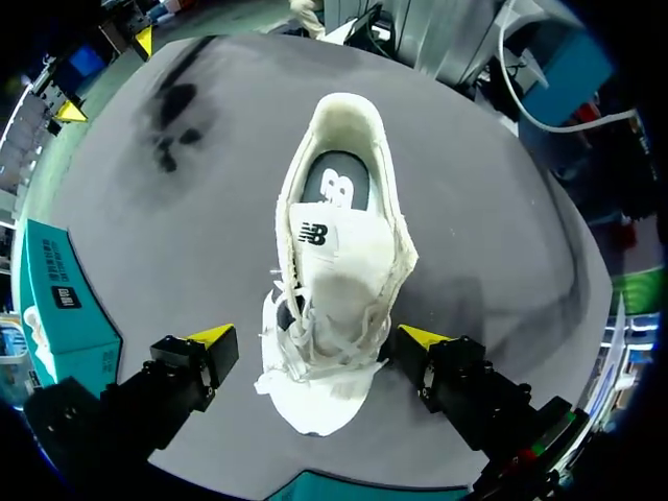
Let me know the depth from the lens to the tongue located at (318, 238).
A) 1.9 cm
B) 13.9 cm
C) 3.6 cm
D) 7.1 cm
B
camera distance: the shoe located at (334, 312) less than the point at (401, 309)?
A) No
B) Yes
B
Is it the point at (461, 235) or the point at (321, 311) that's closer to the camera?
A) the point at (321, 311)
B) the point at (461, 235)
A
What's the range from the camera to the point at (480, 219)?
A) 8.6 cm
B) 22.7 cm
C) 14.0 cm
B
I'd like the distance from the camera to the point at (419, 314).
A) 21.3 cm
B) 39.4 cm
A
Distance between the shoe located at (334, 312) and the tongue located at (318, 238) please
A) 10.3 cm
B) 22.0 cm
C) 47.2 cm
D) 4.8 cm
D
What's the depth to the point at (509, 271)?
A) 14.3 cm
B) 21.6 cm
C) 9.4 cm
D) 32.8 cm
B
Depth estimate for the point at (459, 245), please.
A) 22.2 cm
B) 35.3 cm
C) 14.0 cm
A
